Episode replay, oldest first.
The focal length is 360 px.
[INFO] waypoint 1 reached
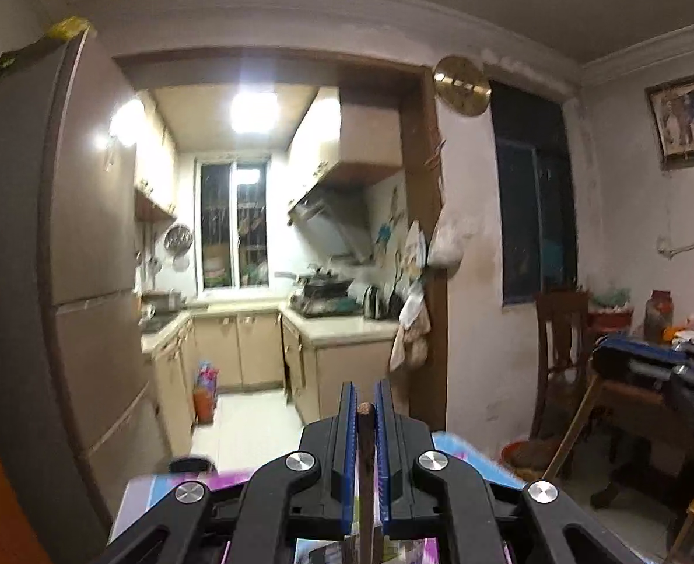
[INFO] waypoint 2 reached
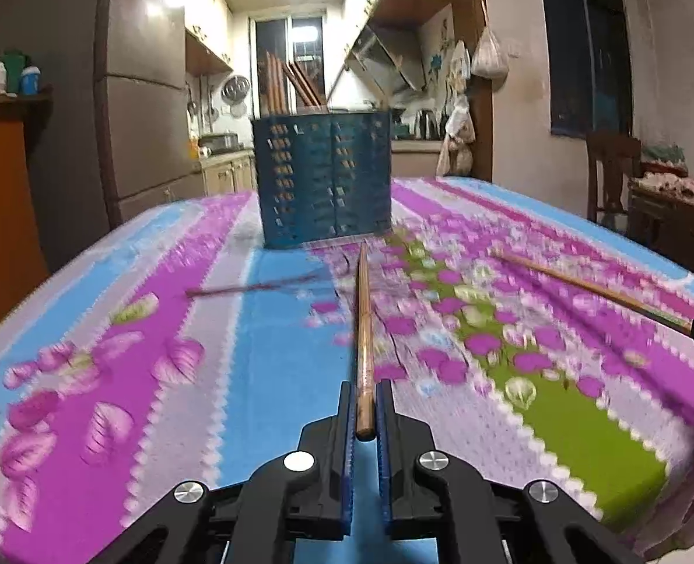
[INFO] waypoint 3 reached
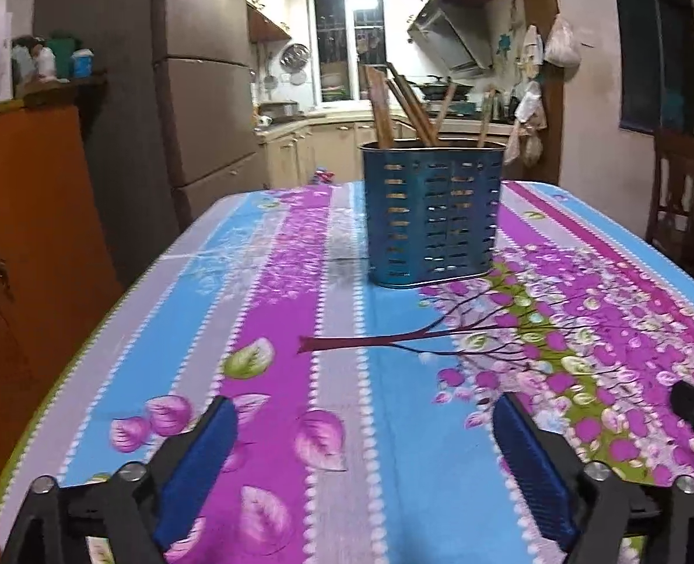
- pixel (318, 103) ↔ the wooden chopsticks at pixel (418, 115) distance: 11.3 feet.
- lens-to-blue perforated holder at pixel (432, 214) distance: 1.1 feet.
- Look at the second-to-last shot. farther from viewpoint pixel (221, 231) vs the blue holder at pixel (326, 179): Pixel (221, 231).
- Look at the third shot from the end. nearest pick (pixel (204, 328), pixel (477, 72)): Pixel (477, 72).
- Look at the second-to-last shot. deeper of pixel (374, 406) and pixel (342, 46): Pixel (342, 46).
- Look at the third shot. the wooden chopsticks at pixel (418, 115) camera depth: 1.2 feet.
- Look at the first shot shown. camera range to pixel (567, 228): 6.8 feet.
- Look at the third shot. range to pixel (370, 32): 10.0 feet.
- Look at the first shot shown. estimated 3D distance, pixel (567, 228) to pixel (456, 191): 3.4 feet.
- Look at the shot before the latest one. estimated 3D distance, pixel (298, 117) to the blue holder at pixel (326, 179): 0.2 feet.
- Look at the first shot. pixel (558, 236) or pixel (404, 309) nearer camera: Pixel (404, 309).
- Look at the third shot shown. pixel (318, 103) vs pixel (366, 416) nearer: Pixel (366, 416).
